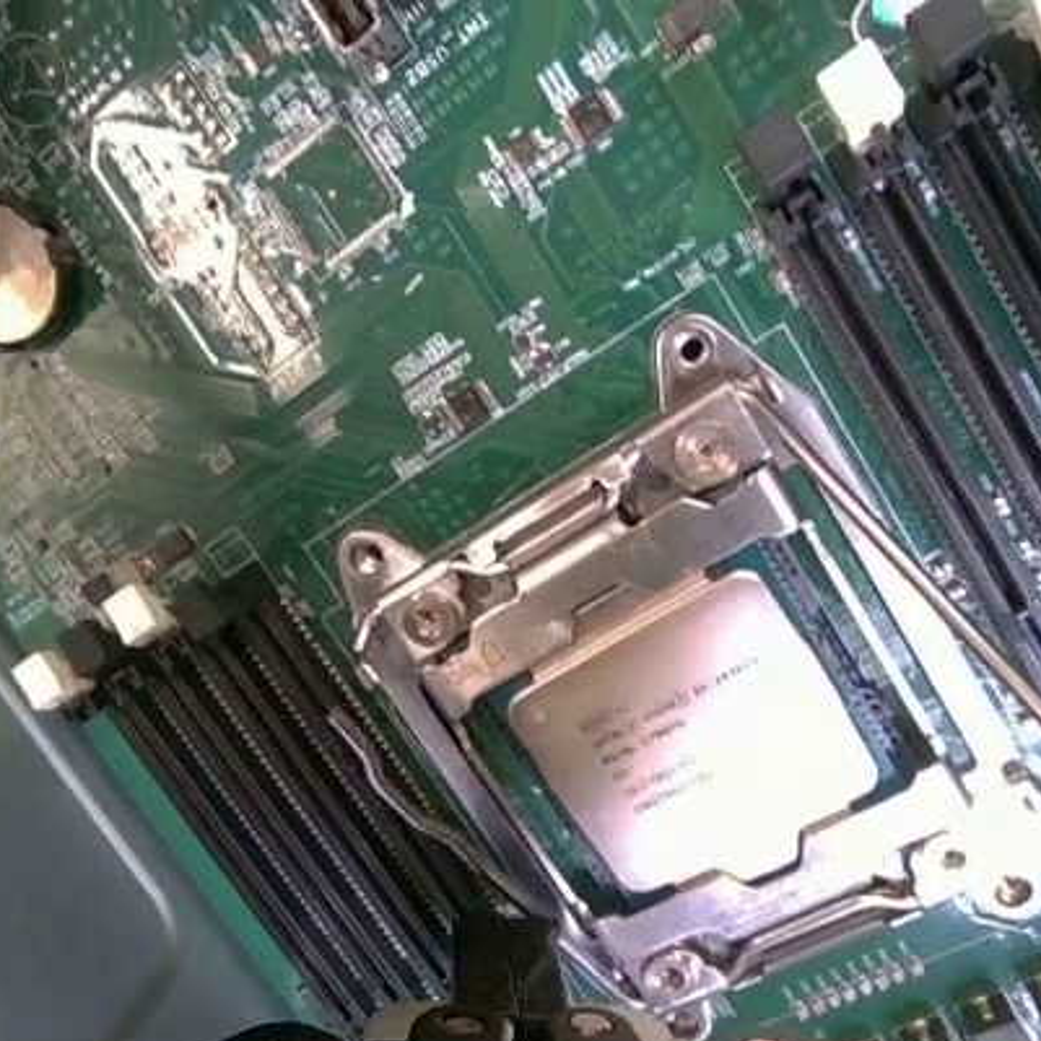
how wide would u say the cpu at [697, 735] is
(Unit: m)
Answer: 0.043 meters or so.
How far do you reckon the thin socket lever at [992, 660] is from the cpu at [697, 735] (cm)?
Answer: 4.2 centimeters
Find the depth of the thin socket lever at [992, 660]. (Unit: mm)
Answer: Roughly 142 millimeters from the viewpoint.
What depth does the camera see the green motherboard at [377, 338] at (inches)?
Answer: About 5.9 inches from the camera.
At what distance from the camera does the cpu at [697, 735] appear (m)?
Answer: I'd say 0.148 meters.
